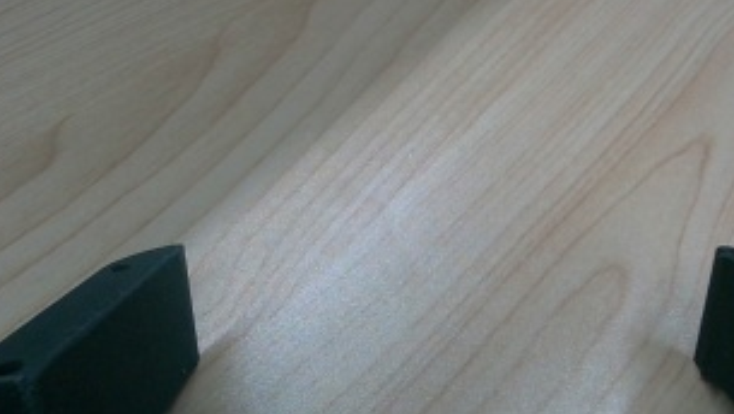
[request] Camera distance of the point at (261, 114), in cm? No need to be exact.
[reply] Its depth is about 20 cm.
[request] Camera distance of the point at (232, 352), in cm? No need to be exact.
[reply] Its depth is about 14 cm.
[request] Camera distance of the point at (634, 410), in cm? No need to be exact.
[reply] Its depth is about 11 cm.
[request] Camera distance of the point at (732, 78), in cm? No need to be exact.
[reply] Its depth is about 18 cm.
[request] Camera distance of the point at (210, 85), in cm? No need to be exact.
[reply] Its depth is about 21 cm.
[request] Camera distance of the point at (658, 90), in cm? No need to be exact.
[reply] Its depth is about 18 cm.
